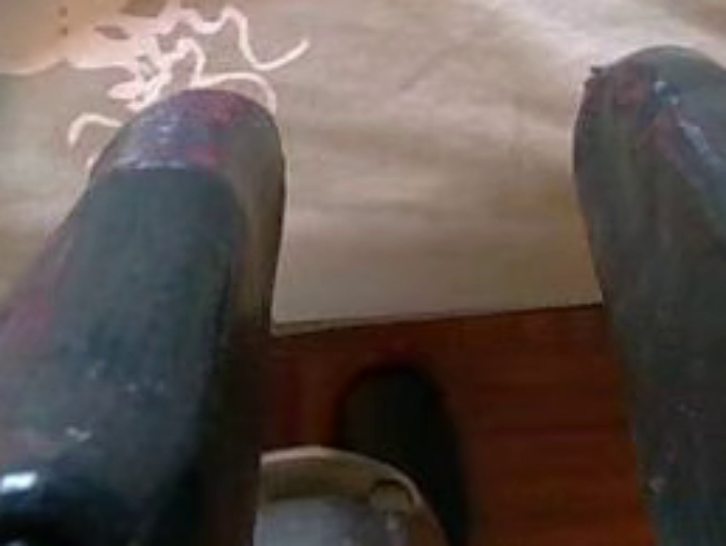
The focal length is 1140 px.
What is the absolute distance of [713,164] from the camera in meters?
0.071

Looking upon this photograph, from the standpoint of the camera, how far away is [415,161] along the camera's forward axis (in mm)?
241

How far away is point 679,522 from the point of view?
0.075m

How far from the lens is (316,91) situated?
0.237 meters

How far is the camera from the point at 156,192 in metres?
0.070

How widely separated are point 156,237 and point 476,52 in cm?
17.3

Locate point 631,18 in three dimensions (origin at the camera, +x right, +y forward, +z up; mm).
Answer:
(54, 223, 51)

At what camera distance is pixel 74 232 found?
6.9 cm

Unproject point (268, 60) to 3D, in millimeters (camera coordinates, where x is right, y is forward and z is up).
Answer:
(-20, 235, 44)

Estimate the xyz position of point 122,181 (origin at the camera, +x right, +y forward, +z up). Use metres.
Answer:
(-0.015, 0.072, 0.006)

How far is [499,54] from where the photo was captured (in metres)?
0.229

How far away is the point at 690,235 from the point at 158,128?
38mm

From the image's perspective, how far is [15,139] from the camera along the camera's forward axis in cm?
24.6

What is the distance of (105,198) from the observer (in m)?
0.071

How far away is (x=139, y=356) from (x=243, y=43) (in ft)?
0.598
